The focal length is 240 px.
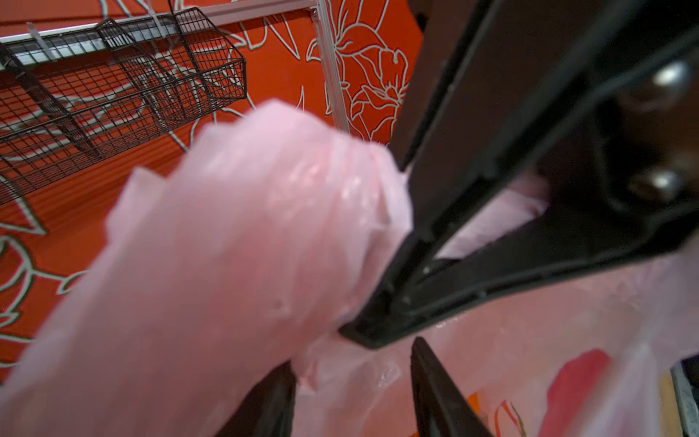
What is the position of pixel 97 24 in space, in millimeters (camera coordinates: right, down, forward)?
(-355, -241, 338)

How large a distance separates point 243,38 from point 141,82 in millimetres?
231

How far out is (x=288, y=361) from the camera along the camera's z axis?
0.287 ft

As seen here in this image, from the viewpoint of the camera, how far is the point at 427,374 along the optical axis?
0.075 m

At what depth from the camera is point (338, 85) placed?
0.779 metres

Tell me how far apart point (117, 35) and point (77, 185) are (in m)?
0.220

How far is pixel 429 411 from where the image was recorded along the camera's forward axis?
7.4cm

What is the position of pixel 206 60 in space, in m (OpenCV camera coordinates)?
(-0.290, -0.278, 0.480)

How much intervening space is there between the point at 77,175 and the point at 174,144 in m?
0.143

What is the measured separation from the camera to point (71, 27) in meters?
0.331

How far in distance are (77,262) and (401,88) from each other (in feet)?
2.464

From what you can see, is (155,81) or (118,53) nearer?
(118,53)

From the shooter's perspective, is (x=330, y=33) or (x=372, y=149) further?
(x=330, y=33)

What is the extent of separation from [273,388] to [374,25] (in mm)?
745

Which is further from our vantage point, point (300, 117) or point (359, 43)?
point (359, 43)

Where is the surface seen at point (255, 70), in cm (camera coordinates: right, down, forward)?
(-23.3, -31.2, 57.7)

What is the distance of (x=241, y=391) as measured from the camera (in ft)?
0.247

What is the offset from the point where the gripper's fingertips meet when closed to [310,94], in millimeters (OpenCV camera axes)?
(-130, -378, 639)

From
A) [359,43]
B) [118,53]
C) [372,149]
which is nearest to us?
[372,149]

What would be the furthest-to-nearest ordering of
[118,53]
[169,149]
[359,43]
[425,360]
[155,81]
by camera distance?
1. [359,43]
2. [169,149]
3. [155,81]
4. [118,53]
5. [425,360]

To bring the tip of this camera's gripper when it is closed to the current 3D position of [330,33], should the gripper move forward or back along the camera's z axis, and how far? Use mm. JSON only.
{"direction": "forward", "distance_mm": 603}

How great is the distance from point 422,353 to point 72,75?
550 millimetres

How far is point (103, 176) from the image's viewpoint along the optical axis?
0.399 meters

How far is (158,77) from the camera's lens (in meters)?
0.423

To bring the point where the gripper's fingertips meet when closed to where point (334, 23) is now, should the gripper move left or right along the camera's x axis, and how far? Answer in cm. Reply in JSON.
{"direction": "left", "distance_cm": 5.6}

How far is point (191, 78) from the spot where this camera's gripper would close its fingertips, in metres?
0.527

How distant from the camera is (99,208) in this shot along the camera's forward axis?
39.6 centimetres
